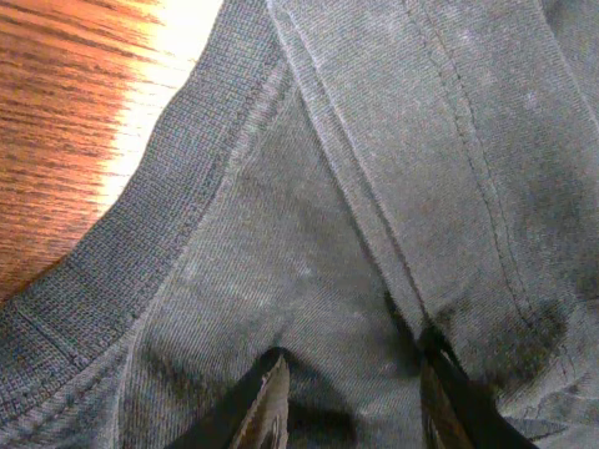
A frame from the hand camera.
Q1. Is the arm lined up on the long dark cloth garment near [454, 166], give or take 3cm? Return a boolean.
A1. False

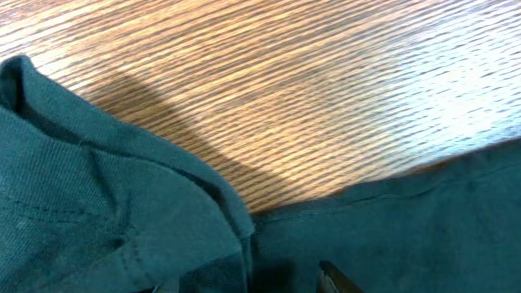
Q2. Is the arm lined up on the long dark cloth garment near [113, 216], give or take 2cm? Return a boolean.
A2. False

